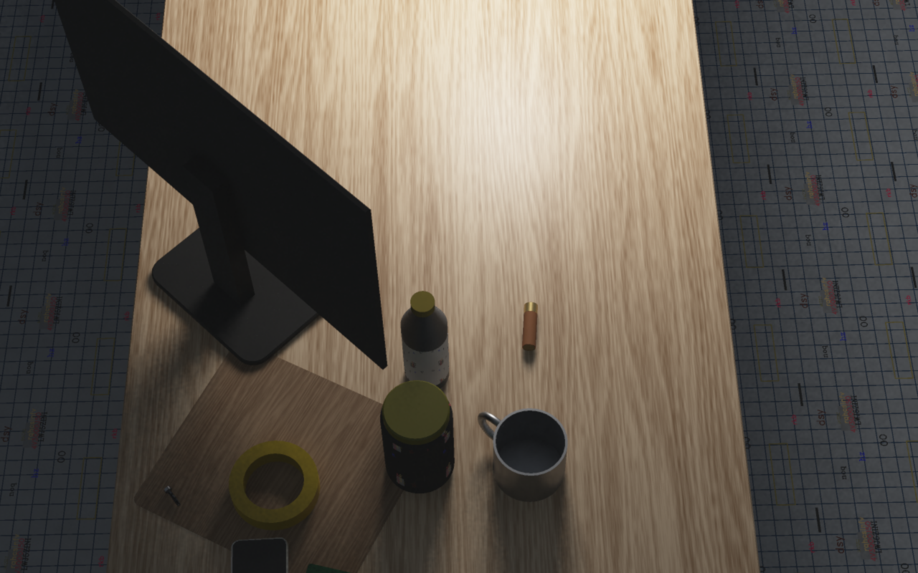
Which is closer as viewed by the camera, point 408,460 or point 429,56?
point 408,460

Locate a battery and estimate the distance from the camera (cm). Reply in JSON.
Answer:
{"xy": [530, 326], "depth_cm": 214.1}

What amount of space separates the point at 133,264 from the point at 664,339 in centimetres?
135.7

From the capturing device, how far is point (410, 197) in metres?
2.27

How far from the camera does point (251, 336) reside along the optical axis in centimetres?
214.7

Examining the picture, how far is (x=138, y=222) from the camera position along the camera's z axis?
10.516 ft

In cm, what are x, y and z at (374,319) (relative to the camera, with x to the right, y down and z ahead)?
(-9.8, 3.8, 189.5)

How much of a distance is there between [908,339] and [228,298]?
144.4cm

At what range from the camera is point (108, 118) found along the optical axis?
7.059 feet

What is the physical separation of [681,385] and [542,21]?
63.9 cm

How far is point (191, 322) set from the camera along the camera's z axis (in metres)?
2.17

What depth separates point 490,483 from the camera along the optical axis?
204.4 centimetres

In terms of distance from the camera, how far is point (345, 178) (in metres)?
2.29

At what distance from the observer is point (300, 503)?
6.584 feet

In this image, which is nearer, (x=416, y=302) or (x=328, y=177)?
(x=328, y=177)

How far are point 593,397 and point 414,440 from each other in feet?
0.99

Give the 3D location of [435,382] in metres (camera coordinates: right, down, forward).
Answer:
(-0.030, 0.124, 2.095)

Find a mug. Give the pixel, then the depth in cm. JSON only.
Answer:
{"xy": [527, 453], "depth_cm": 206.1}

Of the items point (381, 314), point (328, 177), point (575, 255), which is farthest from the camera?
point (575, 255)
